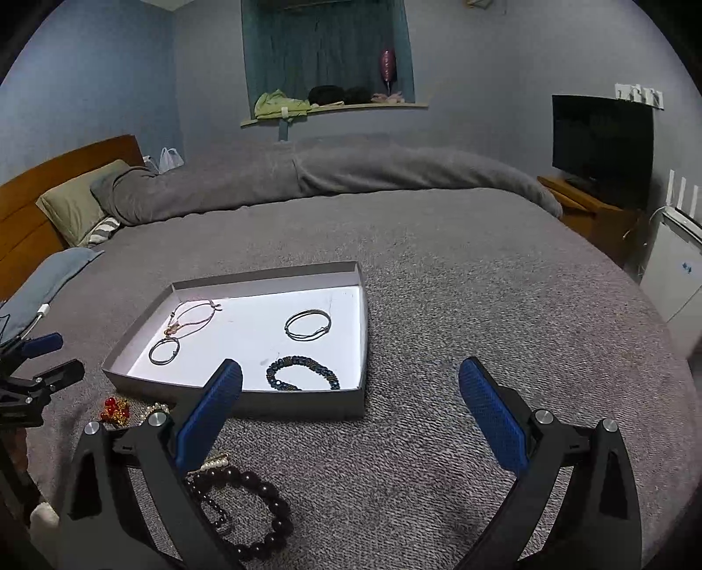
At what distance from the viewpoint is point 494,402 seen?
0.075 metres

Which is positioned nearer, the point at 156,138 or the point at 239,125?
the point at 156,138

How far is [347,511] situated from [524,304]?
0.274 metres

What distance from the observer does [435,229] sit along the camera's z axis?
1.547 ft

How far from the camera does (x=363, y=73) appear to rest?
82.94 inches

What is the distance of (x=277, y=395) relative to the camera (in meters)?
0.178

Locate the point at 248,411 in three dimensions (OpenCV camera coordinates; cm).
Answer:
(-8.2, 10.2, 19.4)

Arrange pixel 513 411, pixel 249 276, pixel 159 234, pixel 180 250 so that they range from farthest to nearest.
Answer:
pixel 159 234, pixel 180 250, pixel 249 276, pixel 513 411

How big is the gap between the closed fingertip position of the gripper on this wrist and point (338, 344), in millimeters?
133

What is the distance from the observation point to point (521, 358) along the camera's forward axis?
0.206 meters

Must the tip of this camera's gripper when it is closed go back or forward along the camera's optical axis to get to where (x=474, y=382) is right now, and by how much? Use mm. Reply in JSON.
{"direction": "back", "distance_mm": 37}

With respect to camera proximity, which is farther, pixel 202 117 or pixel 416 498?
pixel 202 117

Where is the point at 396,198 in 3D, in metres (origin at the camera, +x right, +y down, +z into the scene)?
(0.124, -0.228, 0.657)

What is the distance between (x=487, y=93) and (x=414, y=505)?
2.702 metres

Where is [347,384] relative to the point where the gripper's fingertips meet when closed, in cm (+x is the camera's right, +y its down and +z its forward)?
(-0.1, 4.5, 9.0)

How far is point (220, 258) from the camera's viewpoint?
0.489 metres

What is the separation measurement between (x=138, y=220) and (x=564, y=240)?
1.416 m

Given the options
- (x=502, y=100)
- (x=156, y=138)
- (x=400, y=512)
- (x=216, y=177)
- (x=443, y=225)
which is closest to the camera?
(x=400, y=512)

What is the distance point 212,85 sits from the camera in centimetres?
168.0

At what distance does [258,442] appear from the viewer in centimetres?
17.6

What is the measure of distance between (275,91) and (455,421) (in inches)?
111.82

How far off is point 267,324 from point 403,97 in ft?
7.834

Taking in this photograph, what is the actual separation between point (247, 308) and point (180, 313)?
4.49 inches

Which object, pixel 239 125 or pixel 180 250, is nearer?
pixel 180 250

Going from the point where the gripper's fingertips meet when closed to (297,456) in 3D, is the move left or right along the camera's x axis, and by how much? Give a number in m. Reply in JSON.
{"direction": "left", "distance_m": 0.038}

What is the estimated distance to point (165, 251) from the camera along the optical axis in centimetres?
58.5

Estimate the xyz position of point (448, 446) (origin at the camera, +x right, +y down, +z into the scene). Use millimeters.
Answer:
(73, 116, 163)
